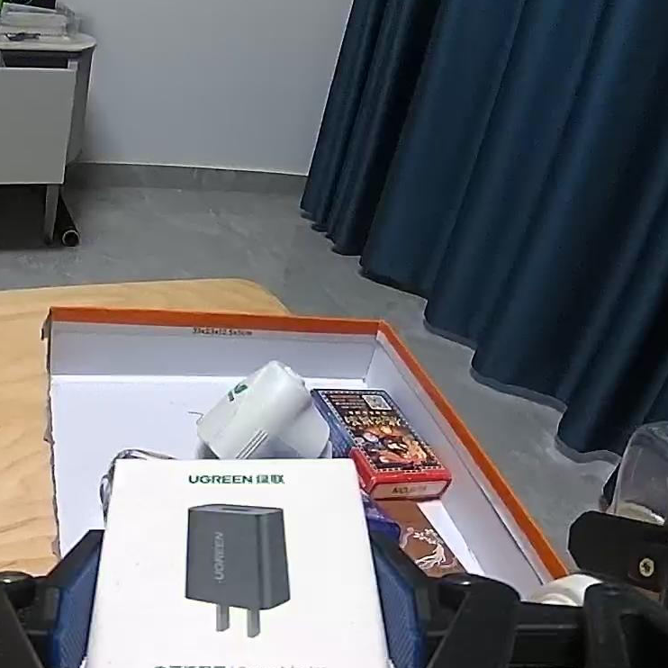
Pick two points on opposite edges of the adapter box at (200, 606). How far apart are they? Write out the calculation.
Actual span ≈ 4.9 cm
Edges: (92, 608), (378, 605)
Apparent span = √((378 - 92)² + (608 - 605)²) = 286 px
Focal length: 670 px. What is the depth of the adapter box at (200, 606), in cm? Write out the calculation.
Distance from the camera = focal length · actual span / apparent span = 670 · 4.9 / 286 = 11.5 cm
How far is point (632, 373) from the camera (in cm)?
102.5
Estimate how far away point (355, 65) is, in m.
1.55
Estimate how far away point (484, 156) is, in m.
1.24
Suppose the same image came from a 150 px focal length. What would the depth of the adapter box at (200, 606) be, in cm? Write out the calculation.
Distance from the camera = focal length · actual span / apparent span = 150 · 4.9 / 286 = 2.6 cm
